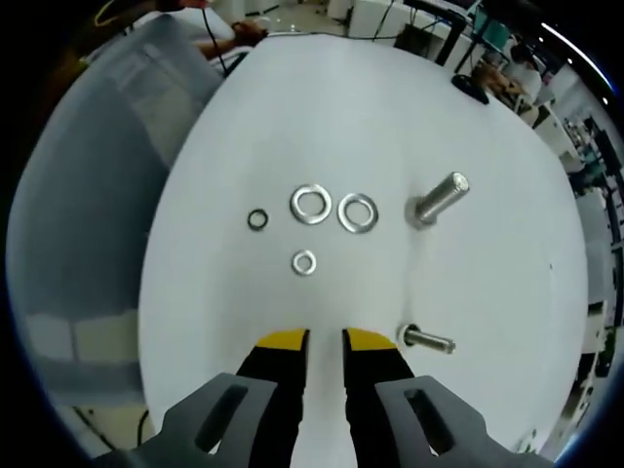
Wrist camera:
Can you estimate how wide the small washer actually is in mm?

About 19mm, judging by the image.

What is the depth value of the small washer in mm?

The camera is 157mm from the small washer.

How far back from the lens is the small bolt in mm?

Maybe 114mm.

